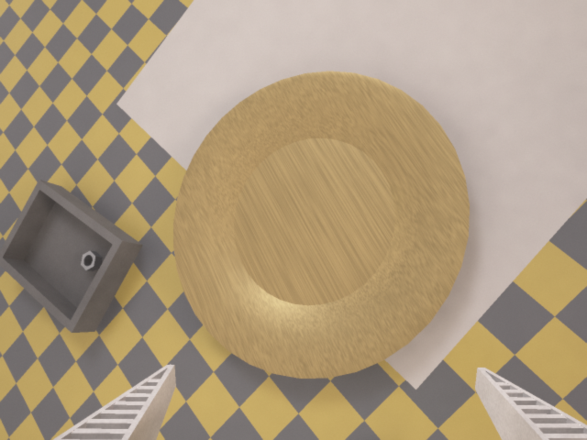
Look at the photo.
Input: How far off is the nut at x=88, y=258 from whoever took this picture (centimetres)?
Output: 33.4 cm
Input: camera to the tray at x=59, y=254 distance pls
(Unit: centimetres)
Output: 35.0 cm
Input: What's the z-distance of the plate at x=321, y=225 from the camera (centimetres)?
Output: 27.3 cm
Input: Now determine: the spot at pixel x=269, y=185 or the spot at pixel x=315, y=357, which is farther from the camera?
Output: The spot at pixel x=269, y=185
Input: Could you work out the distance between the plate at x=321, y=225 and the nut at x=88, y=258 (centimetres)?
Output: 18.4 cm
